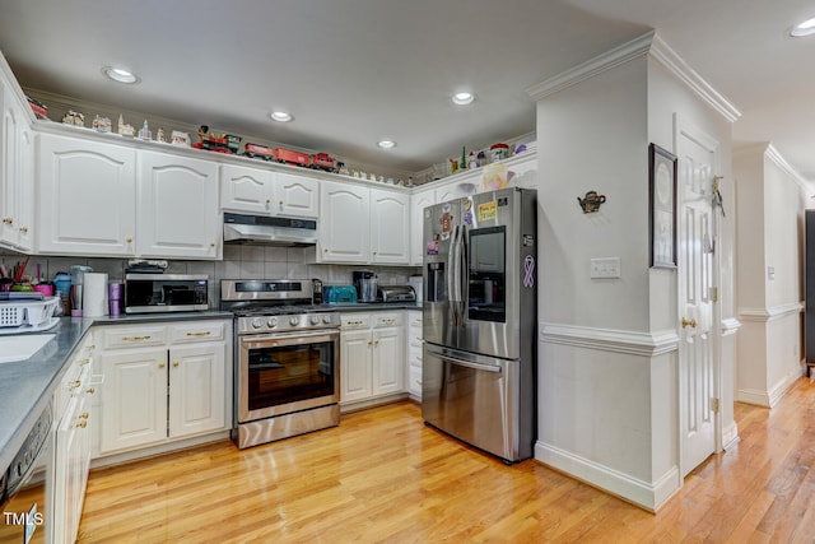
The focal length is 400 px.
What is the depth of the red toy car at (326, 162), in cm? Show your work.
Endpoints: (310, 159), (338, 164)
Actual span ≈ 26.5 cm
Span in the image = sqrt((338 - 310)^2 + (164 - 159)^2) = 28 px
Depth = focal length * actual span / span in the image = 400 * 26.5 / 28 = 378.6 cm
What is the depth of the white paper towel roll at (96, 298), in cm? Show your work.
Endpoints: (95, 272), (95, 318)
Actual span ≈ 30.4 cm
Span in the image = 318 - 272 = 46 px
Depth = focal length * actual span / span in the image = 400 * 30.4 / 46 = 264.3 cm
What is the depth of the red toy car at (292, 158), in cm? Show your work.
Endpoints: (274, 153), (309, 161)
Actual span ≈ 31.3 cm
Span in the image = sqrt((309 - 274)^2 + (161 - 153)^2) = 36 px
Depth = focal length * actual span / span in the image = 400 * 31.3 / 36 = 347.8 cm
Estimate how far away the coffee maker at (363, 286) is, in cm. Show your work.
Endpoints: (365, 270), (365, 302)
Actual span ≈ 33.1 cm
Span in the image = 302 - 270 = 32 px
Depth = focal length * actual span / span in the image = 400 * 33.1 / 32 = 413.8 cm
